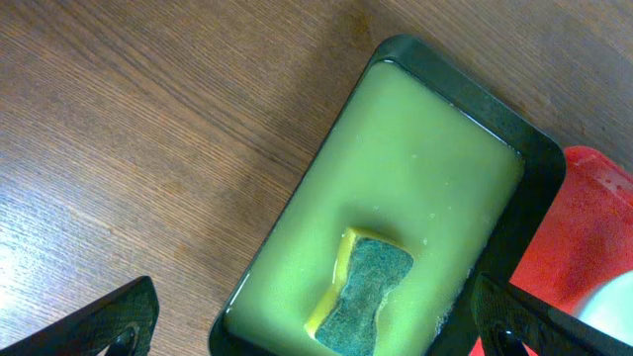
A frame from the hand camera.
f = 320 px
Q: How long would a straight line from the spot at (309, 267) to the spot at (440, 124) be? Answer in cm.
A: 16.6
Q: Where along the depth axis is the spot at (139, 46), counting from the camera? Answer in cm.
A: 23.9
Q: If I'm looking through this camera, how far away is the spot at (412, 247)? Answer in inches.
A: 10.9
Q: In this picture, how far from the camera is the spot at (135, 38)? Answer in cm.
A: 23.8
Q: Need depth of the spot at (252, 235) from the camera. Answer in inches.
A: 10.1
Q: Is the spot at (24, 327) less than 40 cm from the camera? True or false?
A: true
